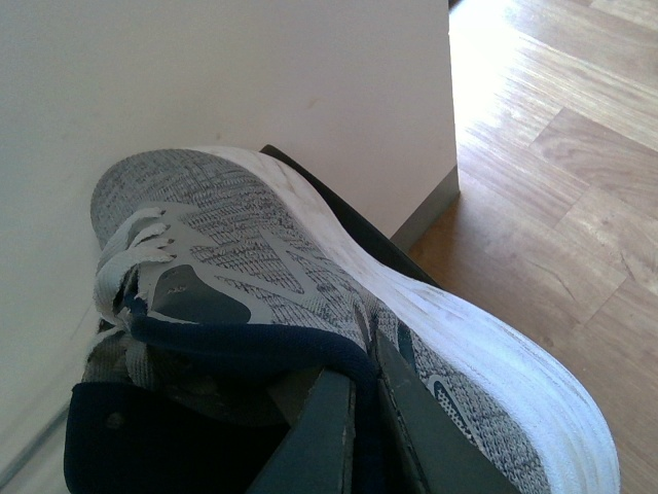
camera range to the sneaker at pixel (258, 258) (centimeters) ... 12.3
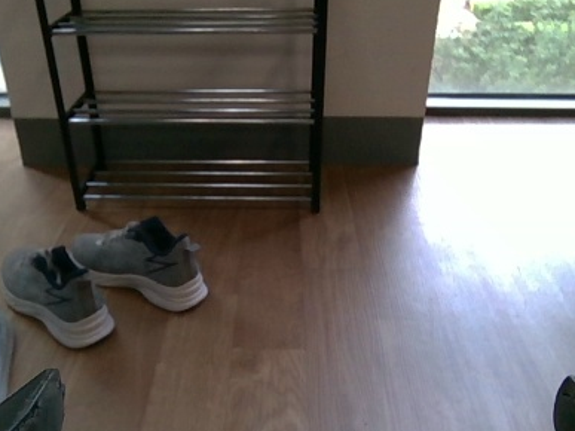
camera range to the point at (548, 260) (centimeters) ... 110.3
